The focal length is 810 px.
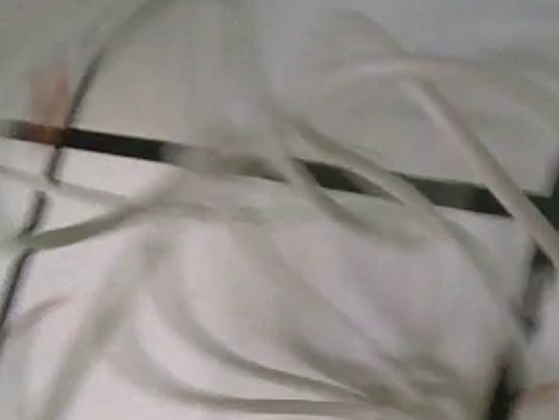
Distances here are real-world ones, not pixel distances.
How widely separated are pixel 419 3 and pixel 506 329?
5.3 centimetres

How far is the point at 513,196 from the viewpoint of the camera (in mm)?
105

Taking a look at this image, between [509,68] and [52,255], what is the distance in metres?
0.090

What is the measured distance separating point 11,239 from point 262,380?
0.068m

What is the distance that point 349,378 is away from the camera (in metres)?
0.111

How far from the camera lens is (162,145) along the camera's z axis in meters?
0.148

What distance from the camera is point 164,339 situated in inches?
5.27

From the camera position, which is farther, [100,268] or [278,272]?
[100,268]

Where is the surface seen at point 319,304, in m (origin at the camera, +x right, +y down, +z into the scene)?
(0.006, 0.014, 0.118)

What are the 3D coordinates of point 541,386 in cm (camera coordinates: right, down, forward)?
(3.2, 2.2, 9.5)

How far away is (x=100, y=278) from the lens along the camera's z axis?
0.482 feet

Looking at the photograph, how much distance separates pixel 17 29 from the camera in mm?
184

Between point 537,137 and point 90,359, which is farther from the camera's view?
point 90,359

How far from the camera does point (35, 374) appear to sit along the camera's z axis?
14.9 centimetres

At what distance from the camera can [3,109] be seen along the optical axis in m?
0.179

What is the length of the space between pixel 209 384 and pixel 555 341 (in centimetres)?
5.5
